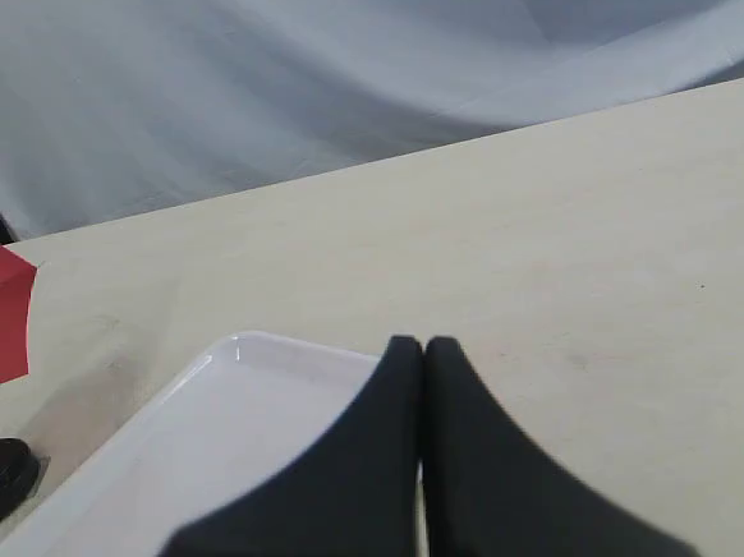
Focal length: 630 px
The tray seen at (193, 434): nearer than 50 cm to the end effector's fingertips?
Yes

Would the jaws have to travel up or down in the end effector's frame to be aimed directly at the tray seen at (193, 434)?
Down

